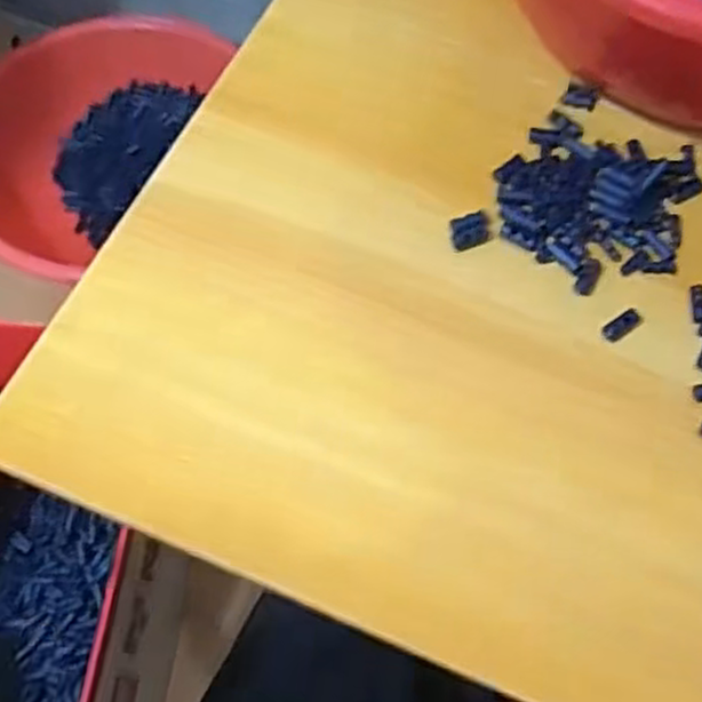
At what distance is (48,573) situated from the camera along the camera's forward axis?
31.86 inches

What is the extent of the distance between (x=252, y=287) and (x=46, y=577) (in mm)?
536

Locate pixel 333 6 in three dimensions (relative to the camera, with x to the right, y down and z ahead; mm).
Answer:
(-9, -189, 484)

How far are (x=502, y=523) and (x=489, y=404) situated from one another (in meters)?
0.05

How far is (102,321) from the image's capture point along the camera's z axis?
0.40m

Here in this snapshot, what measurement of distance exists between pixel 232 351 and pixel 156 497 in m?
0.07

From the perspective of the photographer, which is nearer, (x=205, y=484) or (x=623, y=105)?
(x=205, y=484)

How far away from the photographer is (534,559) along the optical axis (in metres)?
0.35

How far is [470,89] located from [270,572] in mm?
273

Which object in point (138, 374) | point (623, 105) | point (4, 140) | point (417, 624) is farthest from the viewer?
point (4, 140)

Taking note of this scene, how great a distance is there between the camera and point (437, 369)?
1.264ft

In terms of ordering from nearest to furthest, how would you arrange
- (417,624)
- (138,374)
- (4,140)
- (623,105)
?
(417,624) < (138,374) < (623,105) < (4,140)

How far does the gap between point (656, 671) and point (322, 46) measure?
35.5cm

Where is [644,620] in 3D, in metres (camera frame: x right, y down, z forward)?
(0.122, 0.112, 0.337)

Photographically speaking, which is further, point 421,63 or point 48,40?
point 48,40

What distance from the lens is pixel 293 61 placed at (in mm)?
466

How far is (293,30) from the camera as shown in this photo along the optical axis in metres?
0.47

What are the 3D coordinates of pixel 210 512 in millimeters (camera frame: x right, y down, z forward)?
(-59, 69, 364)

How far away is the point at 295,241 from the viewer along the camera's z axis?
1.347ft

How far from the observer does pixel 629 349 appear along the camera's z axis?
38.6cm

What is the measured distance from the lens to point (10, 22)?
118.4 centimetres

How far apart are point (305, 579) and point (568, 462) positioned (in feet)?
0.41

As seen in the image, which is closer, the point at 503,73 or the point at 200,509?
the point at 200,509
